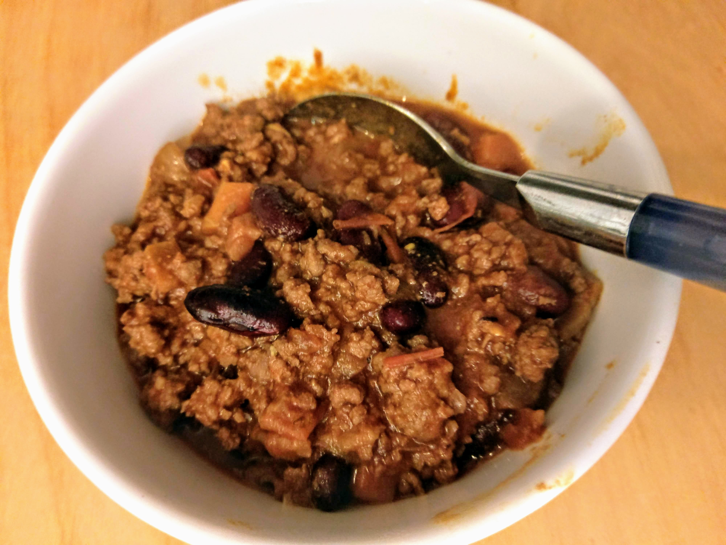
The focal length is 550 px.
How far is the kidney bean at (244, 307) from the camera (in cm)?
11.6
